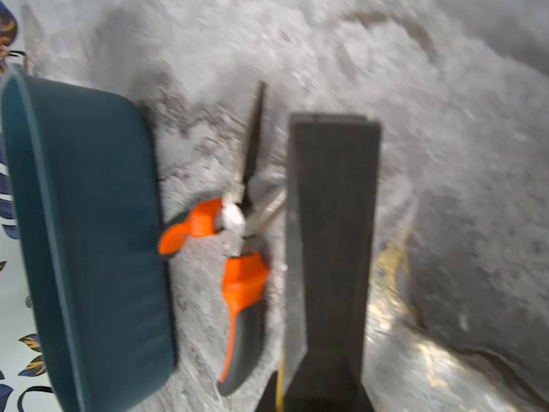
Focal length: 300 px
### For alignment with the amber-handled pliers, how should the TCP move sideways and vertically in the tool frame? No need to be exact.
Left 0.04 metres, up 0.02 metres.

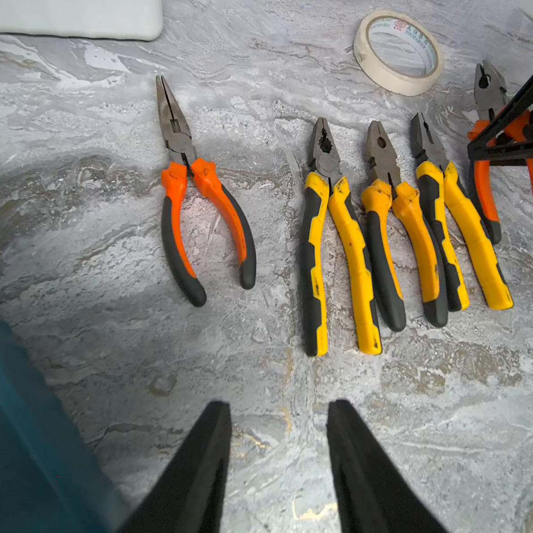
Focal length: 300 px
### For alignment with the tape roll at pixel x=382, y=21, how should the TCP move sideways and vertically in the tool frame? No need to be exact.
Right 0.11 metres, up 0.15 metres.

